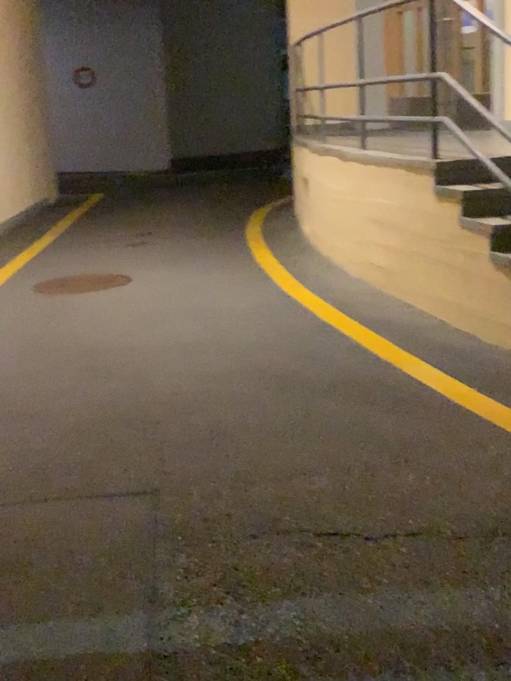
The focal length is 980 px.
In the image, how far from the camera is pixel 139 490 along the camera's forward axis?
11.6ft

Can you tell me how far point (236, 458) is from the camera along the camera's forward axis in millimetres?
3766

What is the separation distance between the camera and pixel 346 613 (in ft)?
8.97

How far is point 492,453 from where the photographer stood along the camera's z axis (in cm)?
369

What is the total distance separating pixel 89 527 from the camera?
327 centimetres

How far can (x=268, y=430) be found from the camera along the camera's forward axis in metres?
4.04

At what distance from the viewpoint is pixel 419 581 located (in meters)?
2.87

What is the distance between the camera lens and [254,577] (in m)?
2.93

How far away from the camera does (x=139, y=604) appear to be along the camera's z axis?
2.82 m
